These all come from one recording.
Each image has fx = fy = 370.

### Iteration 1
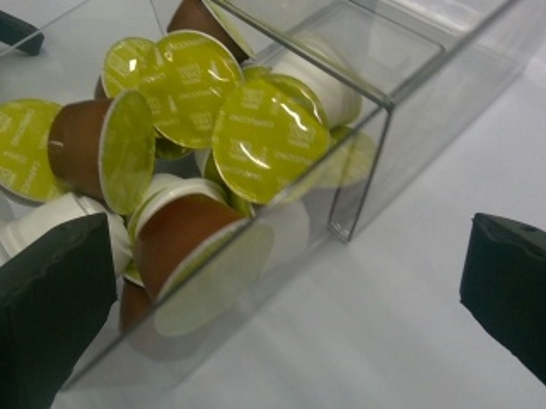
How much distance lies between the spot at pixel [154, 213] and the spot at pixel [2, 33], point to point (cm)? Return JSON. {"answer_cm": 28}
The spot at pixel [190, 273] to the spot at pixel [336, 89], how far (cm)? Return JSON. {"answer_cm": 11}

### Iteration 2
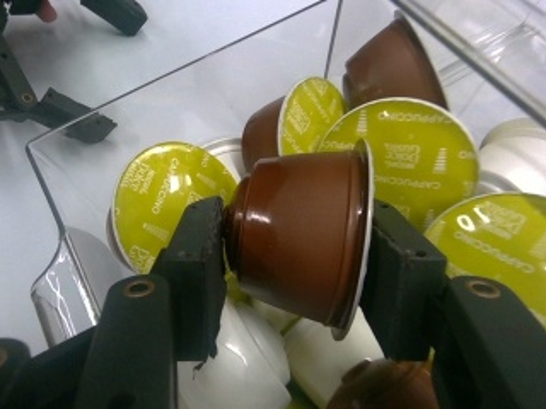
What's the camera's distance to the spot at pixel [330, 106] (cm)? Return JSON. {"answer_cm": 15}

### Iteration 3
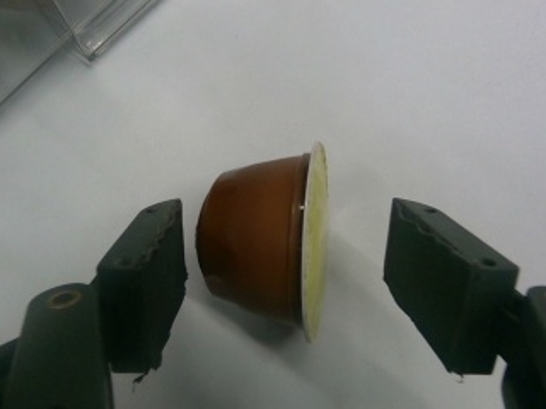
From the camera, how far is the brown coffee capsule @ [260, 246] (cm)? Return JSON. {"answer_cm": 9}
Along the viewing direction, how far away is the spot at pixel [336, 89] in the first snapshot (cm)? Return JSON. {"answer_cm": 17}
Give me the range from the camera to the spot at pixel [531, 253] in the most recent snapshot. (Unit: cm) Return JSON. {"answer_cm": 14}
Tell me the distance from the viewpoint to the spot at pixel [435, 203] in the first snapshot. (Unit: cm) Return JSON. {"answer_cm": 22}
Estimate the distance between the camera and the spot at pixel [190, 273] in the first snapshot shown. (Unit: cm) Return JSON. {"answer_cm": 11}
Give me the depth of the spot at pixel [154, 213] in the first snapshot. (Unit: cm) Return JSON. {"answer_cm": 13}
